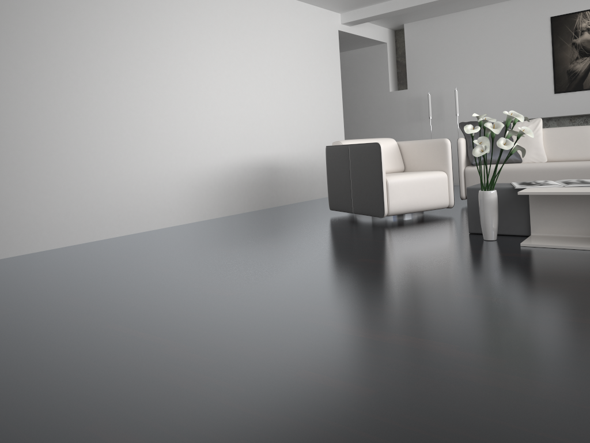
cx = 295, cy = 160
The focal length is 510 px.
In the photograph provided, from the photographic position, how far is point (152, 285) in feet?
8.39

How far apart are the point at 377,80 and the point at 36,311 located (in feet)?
22.4

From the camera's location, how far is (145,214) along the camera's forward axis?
14.7ft

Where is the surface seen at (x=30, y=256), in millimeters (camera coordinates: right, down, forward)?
(-1879, 679, 3600)

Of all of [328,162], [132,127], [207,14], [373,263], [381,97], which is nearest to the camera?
[373,263]

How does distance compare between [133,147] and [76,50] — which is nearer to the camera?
[76,50]

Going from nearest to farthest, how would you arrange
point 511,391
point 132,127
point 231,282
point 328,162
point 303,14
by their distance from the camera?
1. point 511,391
2. point 231,282
3. point 132,127
4. point 328,162
5. point 303,14

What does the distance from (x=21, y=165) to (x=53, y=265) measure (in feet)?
3.00

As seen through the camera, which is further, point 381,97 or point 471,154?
point 381,97

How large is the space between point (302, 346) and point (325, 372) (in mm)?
207

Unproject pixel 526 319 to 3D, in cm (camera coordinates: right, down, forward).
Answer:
(80, 55, 176)

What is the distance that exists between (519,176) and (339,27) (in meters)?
3.44

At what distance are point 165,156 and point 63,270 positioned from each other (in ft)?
5.91

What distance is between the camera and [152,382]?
1.44 meters

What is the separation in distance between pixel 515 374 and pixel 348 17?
6.19m

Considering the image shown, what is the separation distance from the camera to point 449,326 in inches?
68.4

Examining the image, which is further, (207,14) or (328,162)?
(207,14)

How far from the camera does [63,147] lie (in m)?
3.94

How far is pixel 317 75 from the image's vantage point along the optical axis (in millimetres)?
6594

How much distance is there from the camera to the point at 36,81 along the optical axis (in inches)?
150

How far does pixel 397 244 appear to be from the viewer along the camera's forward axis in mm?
3205

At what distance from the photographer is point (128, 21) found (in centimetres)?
443

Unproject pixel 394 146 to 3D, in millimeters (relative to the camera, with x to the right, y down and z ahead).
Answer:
(964, -132, 4892)
